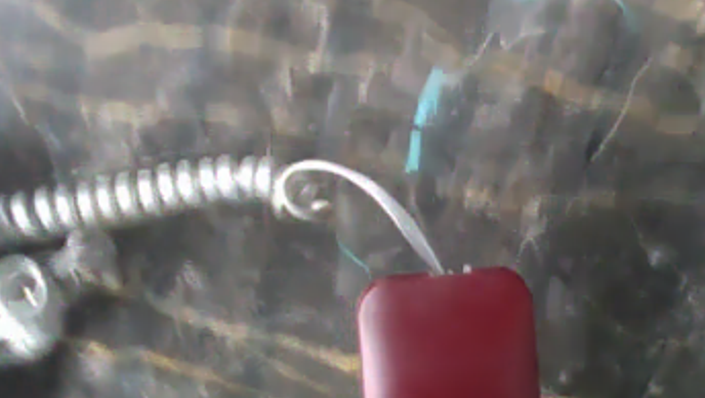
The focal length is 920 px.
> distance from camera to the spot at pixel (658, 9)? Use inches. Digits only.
10.1
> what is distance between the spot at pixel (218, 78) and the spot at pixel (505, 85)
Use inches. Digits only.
3.4
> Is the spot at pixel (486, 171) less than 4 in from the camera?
no
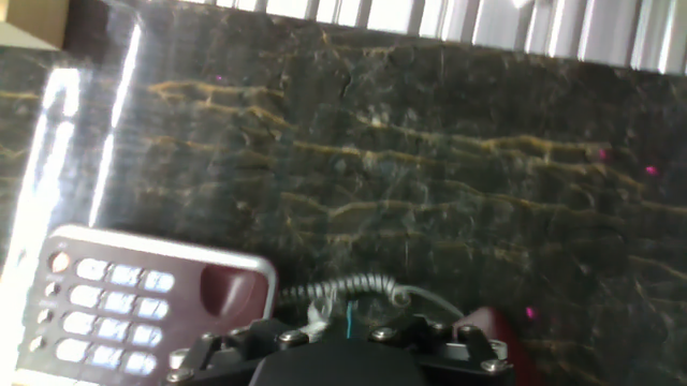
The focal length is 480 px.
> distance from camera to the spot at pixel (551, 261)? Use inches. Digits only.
13.7
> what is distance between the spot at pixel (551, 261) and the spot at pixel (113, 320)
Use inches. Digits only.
11.9
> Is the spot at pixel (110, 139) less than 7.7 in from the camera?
no
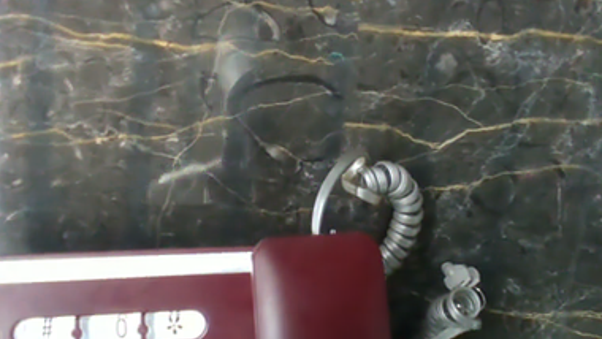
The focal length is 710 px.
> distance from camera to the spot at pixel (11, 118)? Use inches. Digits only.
11.4
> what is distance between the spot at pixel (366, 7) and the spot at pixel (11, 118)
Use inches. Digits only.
5.8
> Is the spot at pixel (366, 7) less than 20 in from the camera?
yes
